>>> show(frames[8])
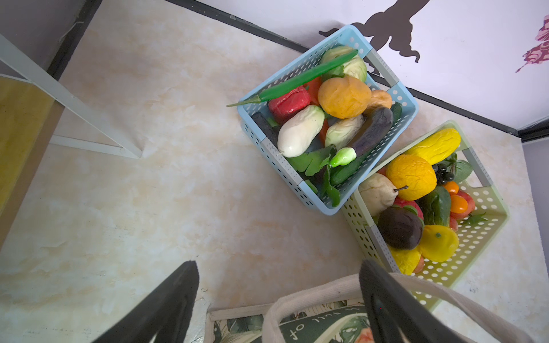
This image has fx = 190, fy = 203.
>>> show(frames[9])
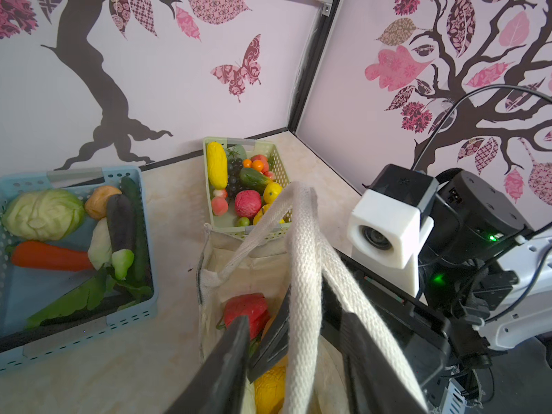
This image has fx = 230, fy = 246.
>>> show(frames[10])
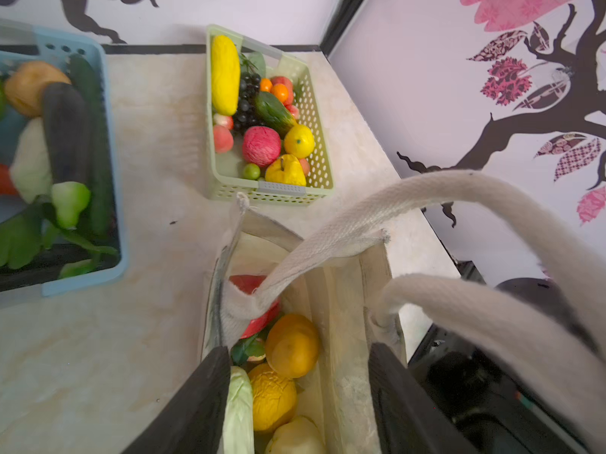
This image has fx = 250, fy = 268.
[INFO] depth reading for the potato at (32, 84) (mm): 267
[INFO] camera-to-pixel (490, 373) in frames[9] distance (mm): 498
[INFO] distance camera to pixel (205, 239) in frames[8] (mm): 302
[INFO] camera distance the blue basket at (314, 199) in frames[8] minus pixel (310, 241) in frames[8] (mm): -71
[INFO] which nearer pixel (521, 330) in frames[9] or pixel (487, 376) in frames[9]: pixel (521, 330) in frames[9]
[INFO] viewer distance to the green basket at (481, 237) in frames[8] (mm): 357
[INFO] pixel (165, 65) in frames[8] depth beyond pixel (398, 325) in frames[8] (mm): 285
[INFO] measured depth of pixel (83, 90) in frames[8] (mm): 305
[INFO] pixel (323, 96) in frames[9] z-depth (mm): 832
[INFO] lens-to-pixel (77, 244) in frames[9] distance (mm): 466
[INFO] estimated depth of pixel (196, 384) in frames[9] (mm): 68
